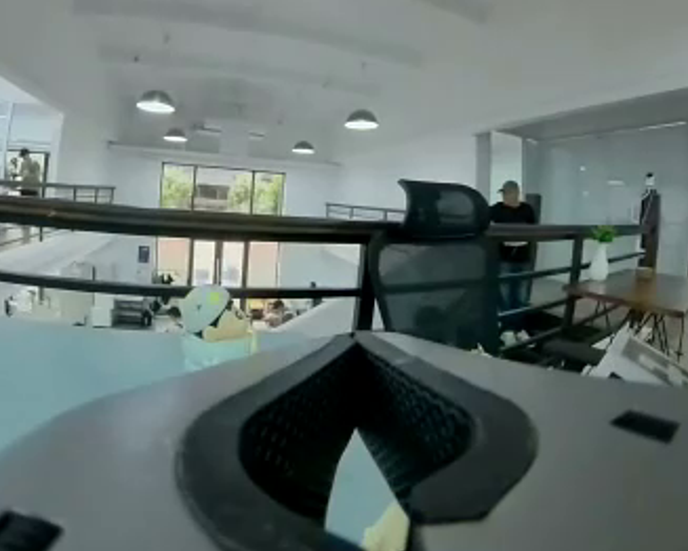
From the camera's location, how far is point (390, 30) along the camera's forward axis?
362.1cm

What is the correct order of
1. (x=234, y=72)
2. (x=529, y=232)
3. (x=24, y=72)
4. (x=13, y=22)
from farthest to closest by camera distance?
(x=234, y=72), (x=24, y=72), (x=13, y=22), (x=529, y=232)

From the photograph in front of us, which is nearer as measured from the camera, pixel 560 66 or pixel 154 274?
pixel 560 66

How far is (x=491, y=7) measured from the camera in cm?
303.7

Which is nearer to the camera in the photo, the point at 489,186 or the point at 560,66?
the point at 560,66

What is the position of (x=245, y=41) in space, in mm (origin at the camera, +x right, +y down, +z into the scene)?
(-1342, -3339, 3530)

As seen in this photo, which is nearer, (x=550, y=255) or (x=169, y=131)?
(x=550, y=255)

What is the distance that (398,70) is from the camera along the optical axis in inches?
181.71

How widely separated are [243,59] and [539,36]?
14.250 ft

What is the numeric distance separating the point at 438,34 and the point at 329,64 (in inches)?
70.37

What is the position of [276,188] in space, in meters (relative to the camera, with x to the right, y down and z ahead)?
(-1.365, -1.767, 6.203)

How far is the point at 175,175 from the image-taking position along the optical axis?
5.437 meters

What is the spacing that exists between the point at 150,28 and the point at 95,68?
1.527 metres

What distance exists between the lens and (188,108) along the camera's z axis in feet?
16.053

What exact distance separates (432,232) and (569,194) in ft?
15.490

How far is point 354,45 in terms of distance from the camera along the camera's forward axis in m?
3.861

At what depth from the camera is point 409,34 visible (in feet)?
12.171

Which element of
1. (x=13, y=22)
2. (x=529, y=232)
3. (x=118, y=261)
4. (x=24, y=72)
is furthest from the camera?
(x=118, y=261)

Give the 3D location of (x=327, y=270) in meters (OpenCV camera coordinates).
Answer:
(-0.306, -0.090, 5.958)

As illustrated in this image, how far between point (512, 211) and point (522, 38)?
2.357 metres

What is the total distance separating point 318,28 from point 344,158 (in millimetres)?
3102

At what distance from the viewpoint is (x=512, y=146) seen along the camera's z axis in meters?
4.485

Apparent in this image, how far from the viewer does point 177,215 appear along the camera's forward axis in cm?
77.1
